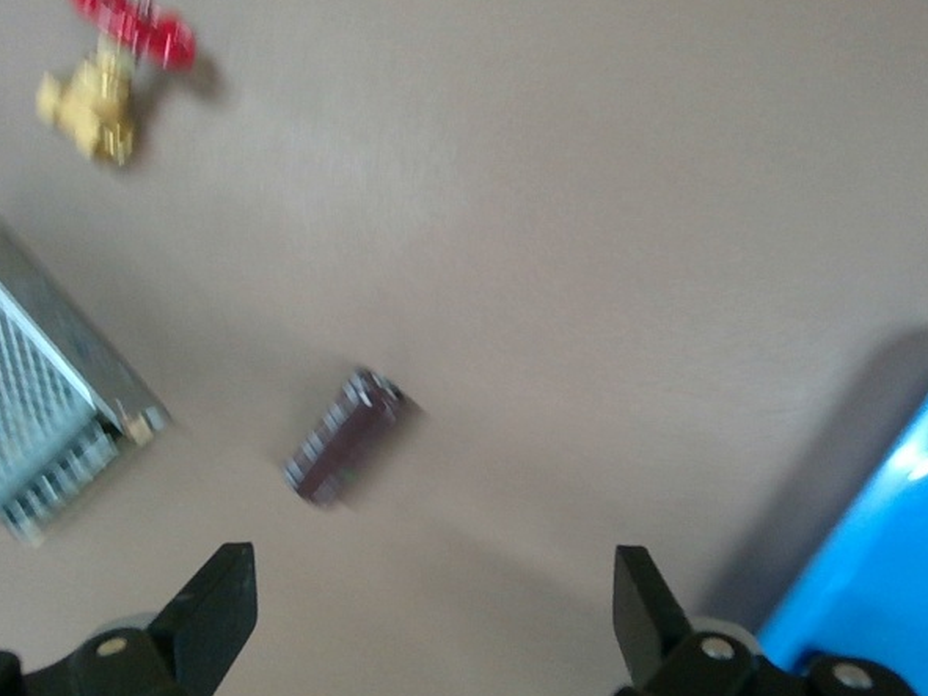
To keep clear of the red-handled valve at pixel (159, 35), should the operator jog the gripper to the right or left, as seen in the camera image?
right
If the items were numbered upward starting from the bottom of the picture, which of the dark brown cylindrical capacitor or the red-handled valve gets the smaller number?
the dark brown cylindrical capacitor
A person stands in front of the camera, facing it. Which of their hands, left or right, is farther from the perforated metal box at pixel (54, 402)?
left
If the perforated metal box at pixel (54, 402) were slid straight up to the top edge of the photo, would it still be in the left half?
yes
If we want the red-handled valve and the dark brown cylindrical capacitor less likely to touch, which way should the dark brown cylindrical capacitor be nudged sideways in the picture, right or left?
right
If y increases upward from the bottom of the image, is the y of the dark brown cylindrical capacitor minus the y of the red-handled valve positive or negative?
negative
